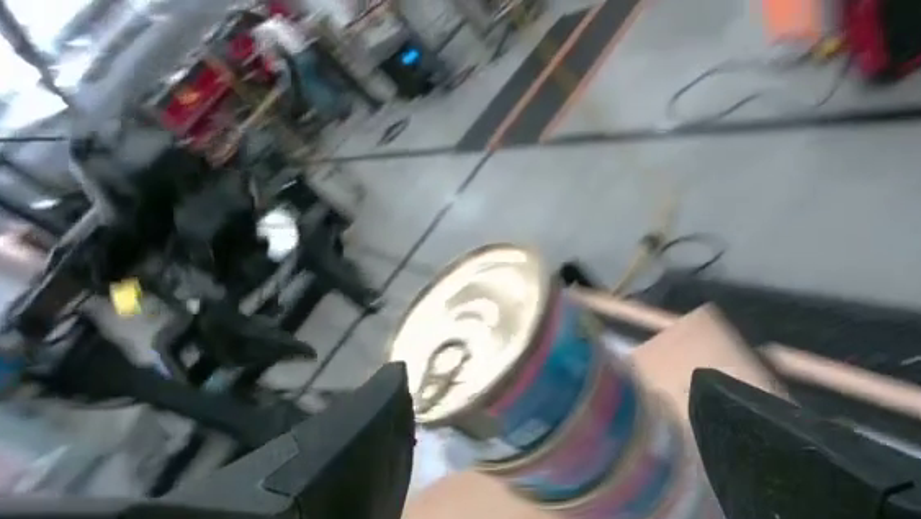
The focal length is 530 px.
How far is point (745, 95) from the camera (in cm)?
218.7
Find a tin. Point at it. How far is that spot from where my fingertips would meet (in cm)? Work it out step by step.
Where the fingertips would meet: pixel (559, 388), depth: about 10.9 cm
Tin: pixel (557, 472), depth: about 21.0 cm
Ahead = object depth - fingertip depth = 21.0 - 10.9 = 10.1 cm
Right of the fingertips: about 0.9 cm
Down from the fingertips: about 5.1 cm
Straight-line distance = sqrt(ahead^2 + right^2 + down^2) = sqrt(10.1^2 + 0.9^2 + 5.1^2) = 11.4 cm
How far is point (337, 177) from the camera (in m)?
4.992
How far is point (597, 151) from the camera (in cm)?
260.9
